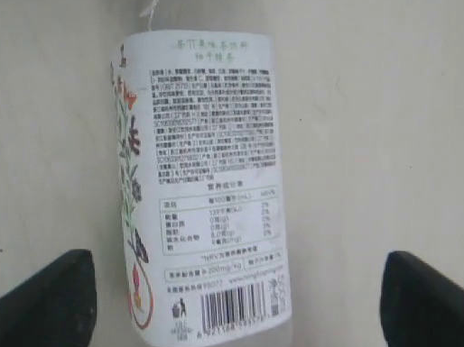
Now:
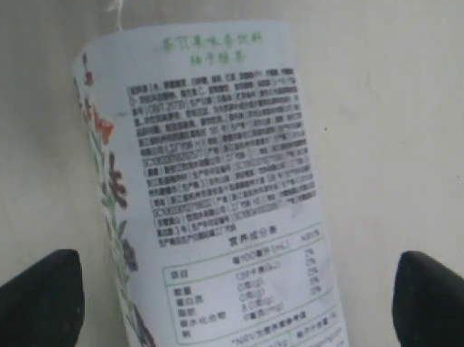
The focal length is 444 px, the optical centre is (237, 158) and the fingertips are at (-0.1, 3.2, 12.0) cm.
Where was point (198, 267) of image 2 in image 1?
[184, 201]
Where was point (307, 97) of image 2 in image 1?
[279, 92]
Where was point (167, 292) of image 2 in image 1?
[160, 216]
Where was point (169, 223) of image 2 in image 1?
[167, 167]
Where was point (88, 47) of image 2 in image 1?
[125, 40]
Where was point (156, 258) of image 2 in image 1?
[155, 191]
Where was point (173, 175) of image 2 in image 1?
[174, 134]
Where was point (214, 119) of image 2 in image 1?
[207, 99]
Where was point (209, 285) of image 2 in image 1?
[190, 215]
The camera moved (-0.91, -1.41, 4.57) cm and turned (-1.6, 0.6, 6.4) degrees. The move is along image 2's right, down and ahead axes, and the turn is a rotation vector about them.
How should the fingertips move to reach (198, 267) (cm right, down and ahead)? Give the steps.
Match in image 1: (184, 201)
Lens distortion: small
Without the rotation = (184, 201) rotated by (1.6, -0.6, -6.4) degrees = (184, 194)
Shift in y = 194 − 267 = -73 px
Pixels from centre = 194 − 158 = 36 px
Depth = (focal length × move down − pixels from centre × move ahead) ÷ shift = (444 × (-1.41) − 36 × 4.57) ÷ (-73) = (-626.04 − 164.52) ÷ (-73) = -790.56 ÷ (-73) = 10.8 cm
Right of the camera = (x − centre x) × depth ÷ focal length = (198 − 237) × 10.8 ÷ 444 = -0.9 cm
Down from the camera = (y − centre y) × depth ÷ focal length = (267 − 158) × 10.8 ÷ 444 = 2.7 cm
Offset = (right, down, depth) − fingertips = (-0.9, 2.7, 10.8) − (-0.1, 3.2, 12.0) = (-0.8, -0.5, -1.2) cm
Is that point where the fingertips would close? yes
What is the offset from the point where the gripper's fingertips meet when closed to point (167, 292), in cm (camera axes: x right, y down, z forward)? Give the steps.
Match in image 1: (160, 216)
Lens distortion: small
Without the rotation = (160, 216) rotated by (1.6, -0.6, -6.4) degrees = (162, 212)
Shift in y = 212 − 292 = -80 px
Pixels from centre = 212 − 158 = 54 px
Depth = (focal length × move down − pixels from centre × move ahead) ÷ shift = (444 × (-1.41) − 54 × 4.57) ÷ (-80) = (-626.04 − 246.78) ÷ (-80) = -872.82 ÷ (-80) = 10.9 cm
Right of the camera = (x − centre x) × depth ÷ focal length = (167 − 237) × 10.9 ÷ 444 = -1.7 cm
Down from the camera = (y − centre y) × depth ÷ focal length = (292 − 158) × 10.9 ÷ 444 = 3.3 cm
Offset = (right, down, depth) − fingertips = (-1.7, 3.3, 10.9) − (-0.1, 3.2, 12.0) = (-1.6, 0.1, -1.1) cm
Is that point where the fingertips would close? yes
